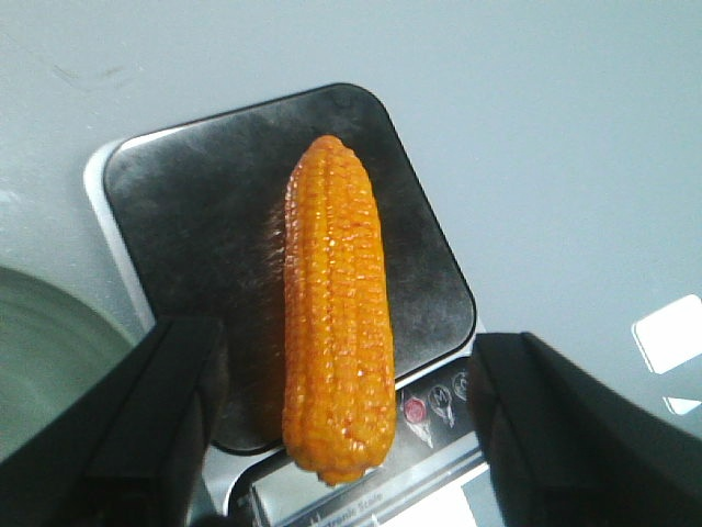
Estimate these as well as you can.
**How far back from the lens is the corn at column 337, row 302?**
7.7 in.

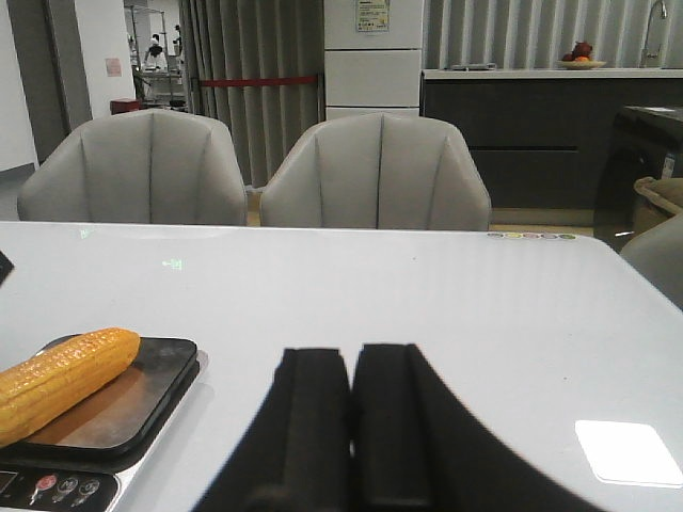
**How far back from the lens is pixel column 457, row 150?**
42.7 in.

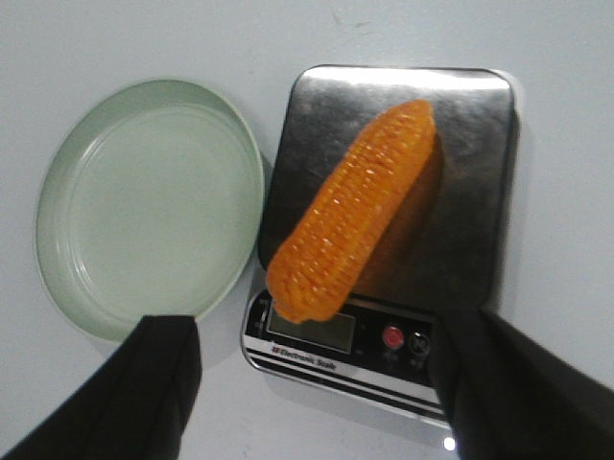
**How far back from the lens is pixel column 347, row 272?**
9.3 in.

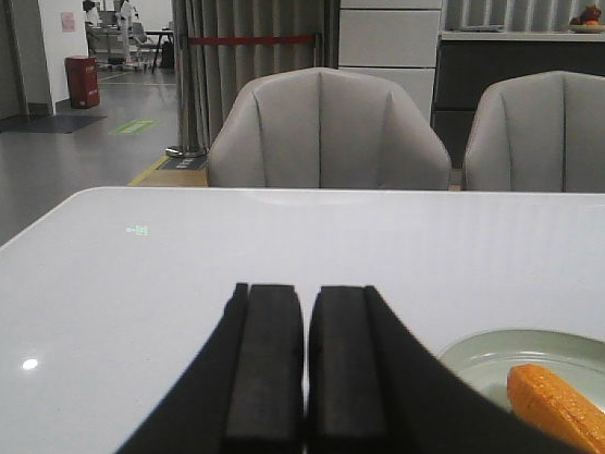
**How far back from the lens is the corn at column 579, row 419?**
12.8 in.

